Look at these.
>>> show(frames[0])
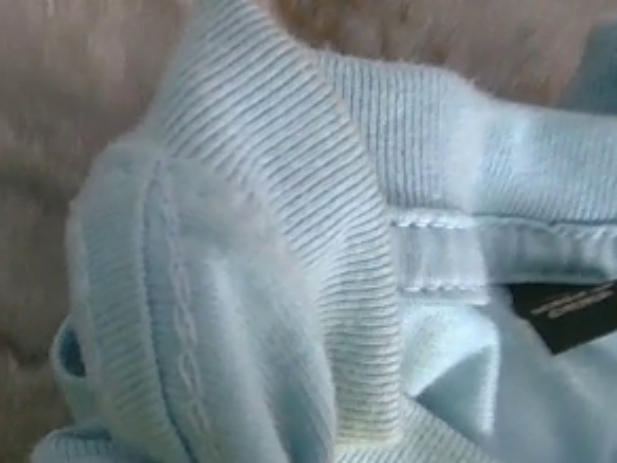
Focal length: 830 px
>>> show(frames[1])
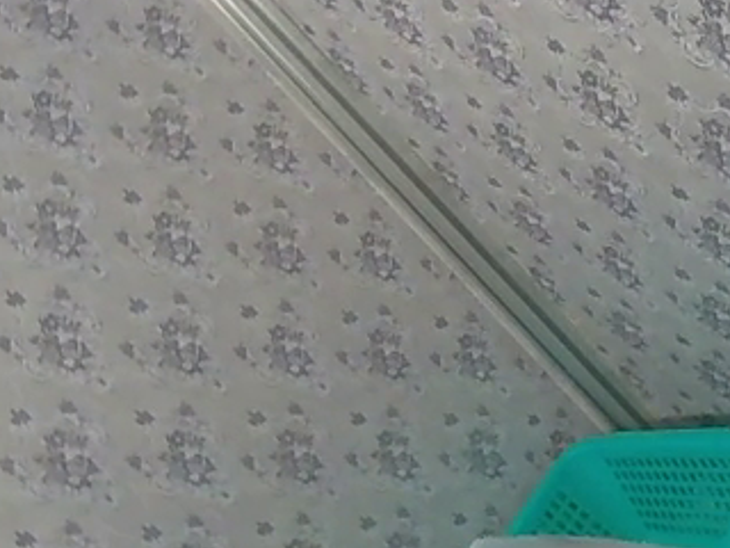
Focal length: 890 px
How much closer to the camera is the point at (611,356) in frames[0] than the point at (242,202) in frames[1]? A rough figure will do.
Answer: 63 centimeters
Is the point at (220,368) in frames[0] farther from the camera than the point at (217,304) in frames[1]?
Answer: nope
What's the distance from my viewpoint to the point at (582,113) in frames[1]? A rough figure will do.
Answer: around 59 centimeters
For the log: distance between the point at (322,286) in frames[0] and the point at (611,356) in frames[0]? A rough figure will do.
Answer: around 7 centimeters
